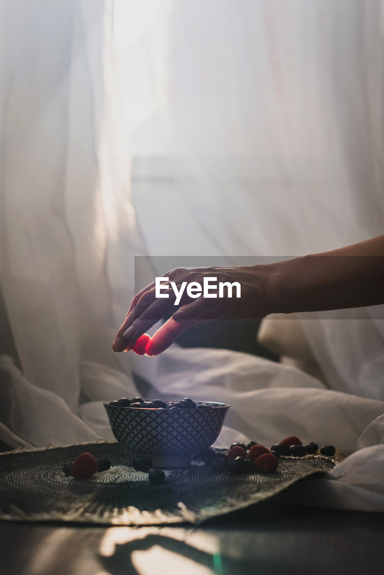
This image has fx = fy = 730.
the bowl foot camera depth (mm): 704
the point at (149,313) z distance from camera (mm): 750
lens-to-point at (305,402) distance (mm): 946
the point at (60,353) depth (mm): 982
